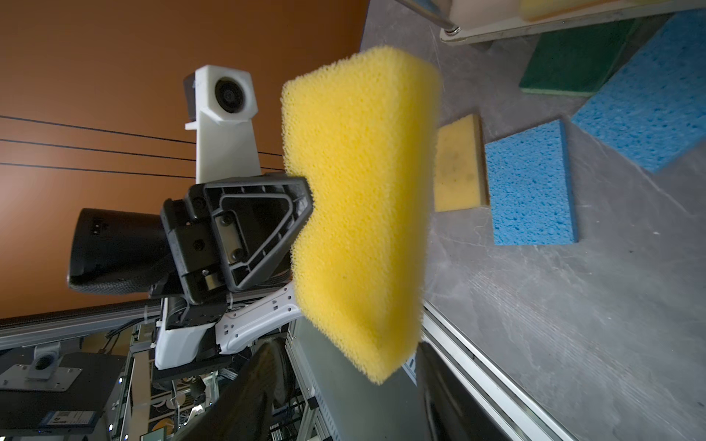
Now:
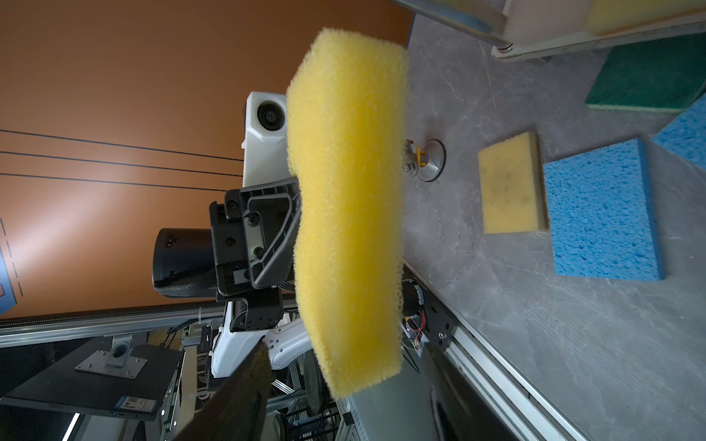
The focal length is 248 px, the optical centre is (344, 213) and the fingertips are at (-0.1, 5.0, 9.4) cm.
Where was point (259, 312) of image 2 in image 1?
[202, 309]
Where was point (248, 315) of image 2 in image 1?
[187, 313]
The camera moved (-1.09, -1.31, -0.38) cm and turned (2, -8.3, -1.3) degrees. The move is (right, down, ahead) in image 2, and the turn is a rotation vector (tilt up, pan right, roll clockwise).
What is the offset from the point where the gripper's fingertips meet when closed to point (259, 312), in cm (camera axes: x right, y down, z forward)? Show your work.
Match in image 1: (202, 309)
Lens distortion: small, but non-square pixels can throw off triangulation
Depth ≈ 27.1 cm
Right of the camera ≈ -9.3 cm
Down from the camera ≈ 10.1 cm
Offset = (right, down, depth) - fingertips = (-9.3, 10.1, 27.1) - (-0.1, 5.0, 9.4) = (-9.2, 5.1, 17.7) cm
Between the fingers? no
